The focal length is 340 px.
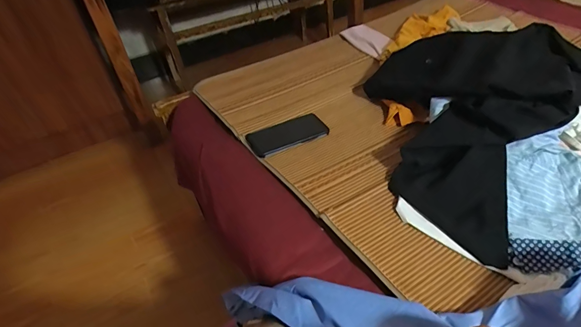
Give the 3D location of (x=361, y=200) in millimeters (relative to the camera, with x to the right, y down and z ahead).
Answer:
(117, 61, 557)

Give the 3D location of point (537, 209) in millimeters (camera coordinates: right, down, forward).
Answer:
(364, 67, 490)

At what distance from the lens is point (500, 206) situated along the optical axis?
0.495m

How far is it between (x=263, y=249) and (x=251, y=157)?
214 millimetres

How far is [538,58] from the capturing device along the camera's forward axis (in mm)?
642

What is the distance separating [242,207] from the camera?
24.19 inches

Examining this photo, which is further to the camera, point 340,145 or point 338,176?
point 340,145

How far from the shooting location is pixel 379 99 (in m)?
0.761

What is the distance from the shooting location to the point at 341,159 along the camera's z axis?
637 millimetres

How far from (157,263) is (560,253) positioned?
1.062 meters

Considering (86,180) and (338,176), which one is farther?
(86,180)

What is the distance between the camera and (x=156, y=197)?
1230mm

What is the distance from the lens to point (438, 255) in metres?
0.483

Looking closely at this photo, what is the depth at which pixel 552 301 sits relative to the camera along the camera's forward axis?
0.349m

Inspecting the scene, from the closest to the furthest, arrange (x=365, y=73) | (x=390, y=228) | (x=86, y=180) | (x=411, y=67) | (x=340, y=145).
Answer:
1. (x=390, y=228)
2. (x=340, y=145)
3. (x=411, y=67)
4. (x=365, y=73)
5. (x=86, y=180)

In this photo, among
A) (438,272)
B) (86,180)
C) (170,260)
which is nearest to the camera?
(438,272)

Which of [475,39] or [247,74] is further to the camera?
[247,74]

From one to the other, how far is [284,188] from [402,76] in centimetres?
37.2

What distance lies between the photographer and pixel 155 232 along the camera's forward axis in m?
1.186

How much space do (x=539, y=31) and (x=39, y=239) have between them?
1.629 meters

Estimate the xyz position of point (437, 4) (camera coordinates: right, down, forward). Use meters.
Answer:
(0.459, -0.495, 1.067)

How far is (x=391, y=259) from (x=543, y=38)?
0.585 m

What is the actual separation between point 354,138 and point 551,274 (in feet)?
1.263
